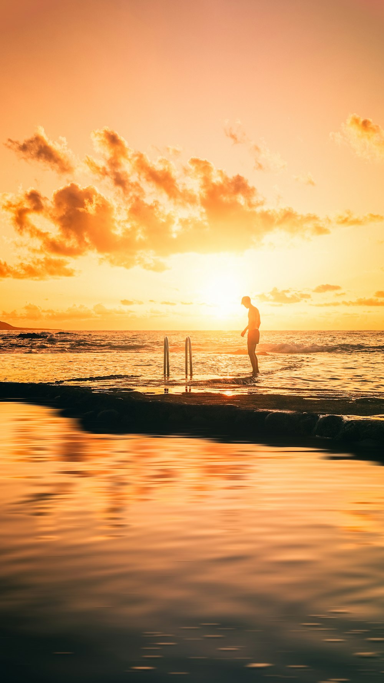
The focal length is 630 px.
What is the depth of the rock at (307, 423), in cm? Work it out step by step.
Opposite edges: (308, 413), (308, 435)
Real size ≈ 33.3 cm
Size in the image = 435 − 413 = 22 px
Distance from the camera = focal length × real size ÷ size in the image = 630 × 33.3 ÷ 22 = 953.6 cm
